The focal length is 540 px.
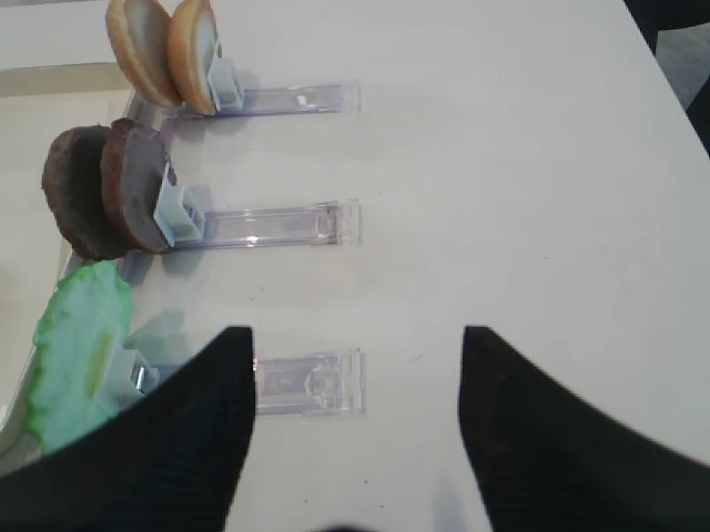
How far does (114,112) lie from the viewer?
0.50m

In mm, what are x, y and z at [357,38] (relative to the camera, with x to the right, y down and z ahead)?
(0, -216, 558)

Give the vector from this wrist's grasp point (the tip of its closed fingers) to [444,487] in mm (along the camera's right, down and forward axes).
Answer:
(47, 103, 170)

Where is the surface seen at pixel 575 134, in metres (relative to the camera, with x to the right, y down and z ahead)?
(0.179, -0.095, 0.450)

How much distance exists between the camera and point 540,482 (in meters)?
0.07

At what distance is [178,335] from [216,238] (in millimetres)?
81

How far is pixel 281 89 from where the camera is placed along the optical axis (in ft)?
1.68

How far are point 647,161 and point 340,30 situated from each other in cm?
32.5

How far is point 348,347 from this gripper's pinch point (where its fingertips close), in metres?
0.23

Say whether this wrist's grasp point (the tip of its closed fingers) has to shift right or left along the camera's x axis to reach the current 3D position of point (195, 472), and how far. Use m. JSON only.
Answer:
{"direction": "left", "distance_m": 0.024}

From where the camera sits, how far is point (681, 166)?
0.42 metres

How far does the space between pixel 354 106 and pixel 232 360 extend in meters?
0.42

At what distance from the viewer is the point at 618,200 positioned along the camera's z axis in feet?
1.33

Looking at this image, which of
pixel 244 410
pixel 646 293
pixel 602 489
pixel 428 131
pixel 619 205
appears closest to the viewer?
pixel 602 489

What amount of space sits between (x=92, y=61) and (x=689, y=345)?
57.2 cm

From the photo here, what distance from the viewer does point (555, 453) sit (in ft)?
0.23

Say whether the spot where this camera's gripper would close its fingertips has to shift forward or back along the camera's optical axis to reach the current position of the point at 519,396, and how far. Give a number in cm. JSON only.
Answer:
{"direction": "back", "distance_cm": 3.5}

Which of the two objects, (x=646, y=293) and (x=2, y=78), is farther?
(x=2, y=78)

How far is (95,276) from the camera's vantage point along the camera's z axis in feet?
0.97

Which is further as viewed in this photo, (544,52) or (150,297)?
(544,52)

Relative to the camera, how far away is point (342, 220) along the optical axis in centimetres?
41.1

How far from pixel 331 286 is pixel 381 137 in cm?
15.4

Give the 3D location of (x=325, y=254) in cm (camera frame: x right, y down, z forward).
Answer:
(-2.4, 0.4, 39.2)

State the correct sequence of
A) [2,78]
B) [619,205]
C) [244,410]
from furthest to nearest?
1. [2,78]
2. [619,205]
3. [244,410]

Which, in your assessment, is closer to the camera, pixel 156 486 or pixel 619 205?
pixel 156 486

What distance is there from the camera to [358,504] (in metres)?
0.29

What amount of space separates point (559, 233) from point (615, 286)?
0.05m
